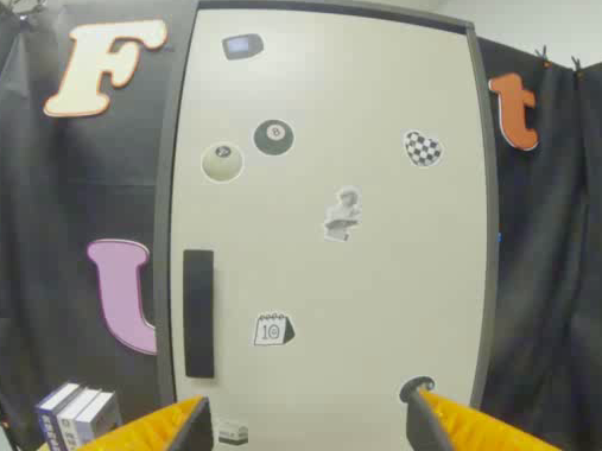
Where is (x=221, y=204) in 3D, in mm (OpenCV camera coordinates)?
(-76, -23, 365)

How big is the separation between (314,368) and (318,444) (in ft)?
0.36

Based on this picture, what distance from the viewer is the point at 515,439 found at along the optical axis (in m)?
0.09

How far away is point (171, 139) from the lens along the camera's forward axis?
35.9cm

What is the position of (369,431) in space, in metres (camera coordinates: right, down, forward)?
(0.076, 0.263, 0.373)

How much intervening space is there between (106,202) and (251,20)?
0.66 m

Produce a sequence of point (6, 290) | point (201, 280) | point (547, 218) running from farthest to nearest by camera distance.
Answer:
point (547, 218)
point (6, 290)
point (201, 280)

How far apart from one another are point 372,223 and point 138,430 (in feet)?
1.04

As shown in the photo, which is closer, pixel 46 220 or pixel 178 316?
pixel 178 316

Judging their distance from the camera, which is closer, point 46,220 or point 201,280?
point 201,280

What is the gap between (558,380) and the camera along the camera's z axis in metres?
0.88

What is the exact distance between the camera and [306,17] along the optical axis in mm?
389

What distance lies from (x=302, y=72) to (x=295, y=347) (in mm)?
324

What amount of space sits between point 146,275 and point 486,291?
0.72 meters

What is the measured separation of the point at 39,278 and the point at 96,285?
0.17 m

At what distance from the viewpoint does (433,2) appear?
168.0 cm

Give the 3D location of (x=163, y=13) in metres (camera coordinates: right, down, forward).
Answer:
(-0.386, -0.683, 0.886)

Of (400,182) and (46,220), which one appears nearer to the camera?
(400,182)

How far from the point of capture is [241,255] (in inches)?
14.37

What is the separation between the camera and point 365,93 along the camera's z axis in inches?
15.39

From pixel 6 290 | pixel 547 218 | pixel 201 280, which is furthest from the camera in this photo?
pixel 547 218

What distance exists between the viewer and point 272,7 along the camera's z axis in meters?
0.39

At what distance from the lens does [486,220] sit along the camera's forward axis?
0.40 m
